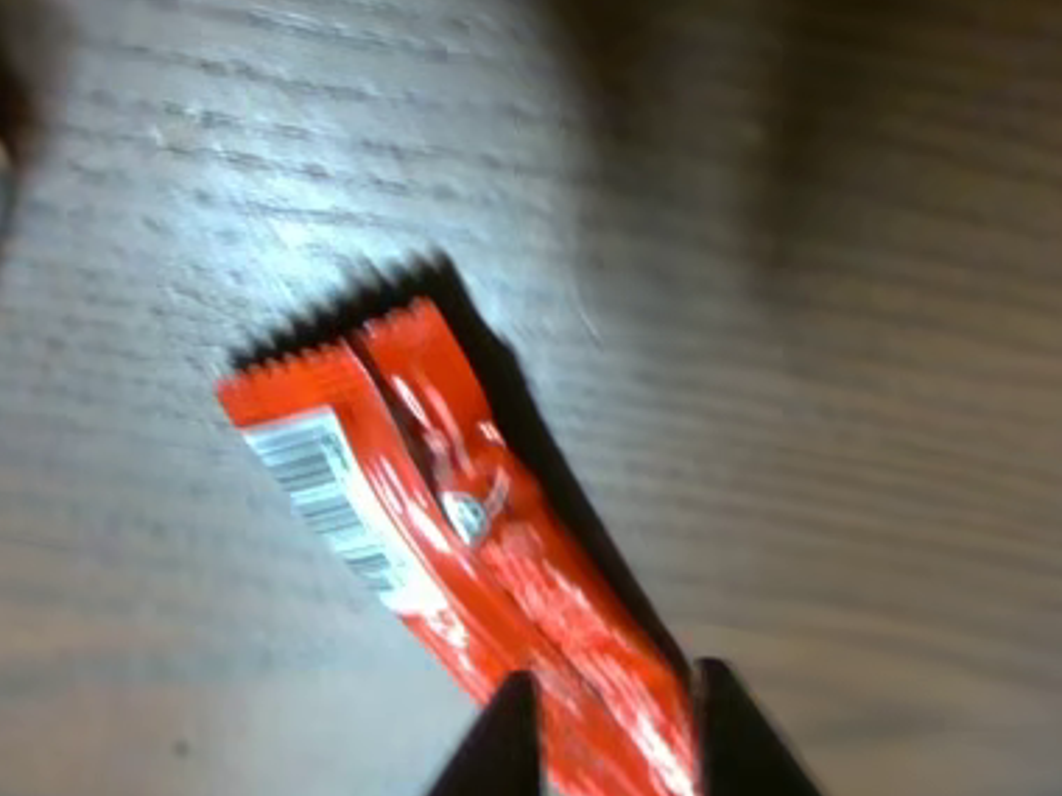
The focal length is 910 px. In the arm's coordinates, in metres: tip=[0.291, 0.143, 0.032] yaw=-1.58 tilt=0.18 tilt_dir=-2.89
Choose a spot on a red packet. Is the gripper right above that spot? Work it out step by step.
Red packet: pixel (359, 409)
Going straight down, the gripper lands at: (582, 473)
Offset right in the picture: about -0.029 m
Offset up in the picture: about 0.017 m
Picture right, in the arm's axes = (cos(yaw), sin(yaw)) = (cos(-1.58), sin(-1.58)) = (-0.009, -1.000)
Picture up, in the arm's axes = (-sin(yaw), cos(yaw)) = (1.000, -0.009)
Move = offset right * picture right + offset up * picture up = -0.029 * (-0.009, -1.000) + 0.017 * (1.000, -0.009) = (0.017, 0.029) m
New position = tip + move = (0.291, 0.143) + (0.017, 0.029) = (0.308, 0.172) m
Distance to move = sqrt(0.017^2 + 0.029^2) = 0.034 m
Lined up (within 0.02 m)? 0.034 >= 0.02, so no
